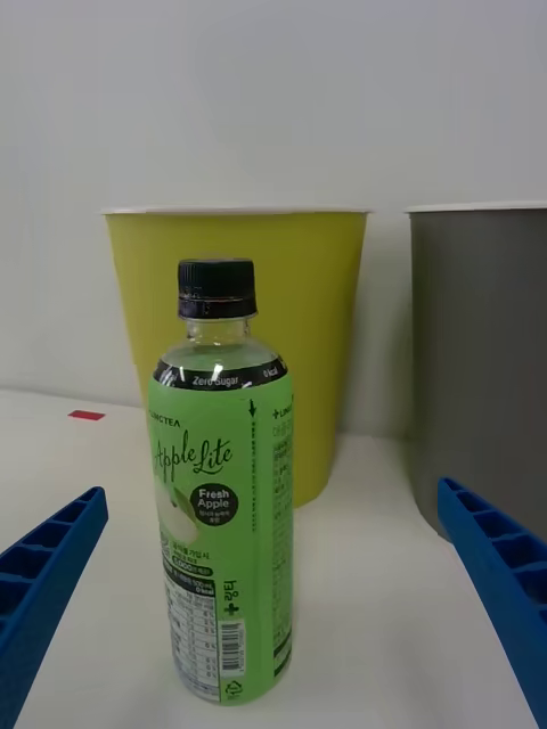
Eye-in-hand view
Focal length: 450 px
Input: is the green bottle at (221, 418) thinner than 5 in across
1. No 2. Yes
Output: 2
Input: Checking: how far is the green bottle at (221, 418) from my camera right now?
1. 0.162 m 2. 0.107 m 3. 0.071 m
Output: 1
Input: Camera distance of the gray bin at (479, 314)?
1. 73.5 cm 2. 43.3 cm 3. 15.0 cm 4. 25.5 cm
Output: 4
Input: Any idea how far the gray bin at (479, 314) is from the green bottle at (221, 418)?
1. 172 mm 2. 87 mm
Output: 1
